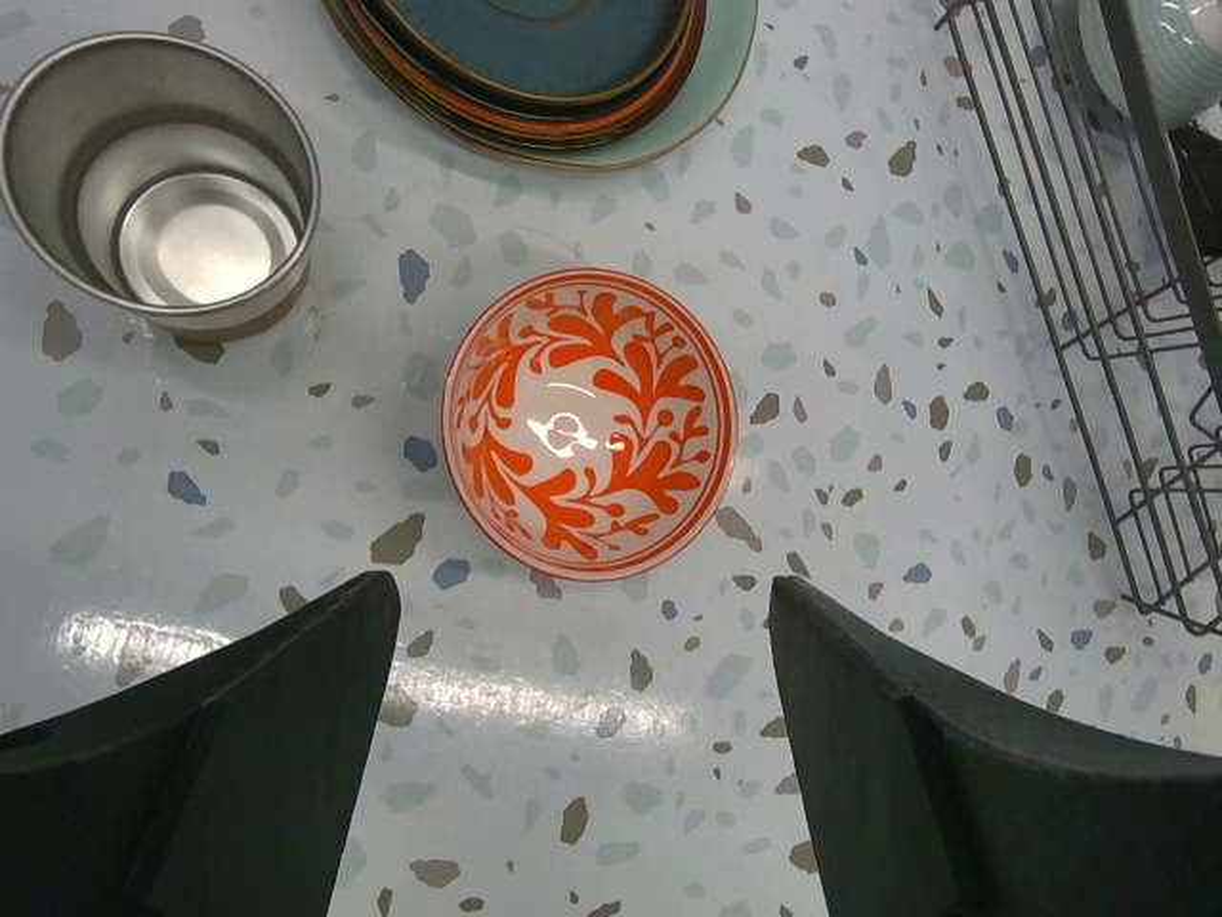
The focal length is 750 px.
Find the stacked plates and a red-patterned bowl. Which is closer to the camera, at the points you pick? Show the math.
Stacked plates: pixel (537, 50), depth ≈ 27.8 cm
Red-patterned bowl: pixel (589, 421), depth ≈ 31.8 cm
Compare the depths: 27.8 < 31.8
Closer: stacked plates
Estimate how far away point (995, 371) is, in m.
0.423
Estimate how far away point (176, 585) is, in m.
0.273
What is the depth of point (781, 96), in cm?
37.2
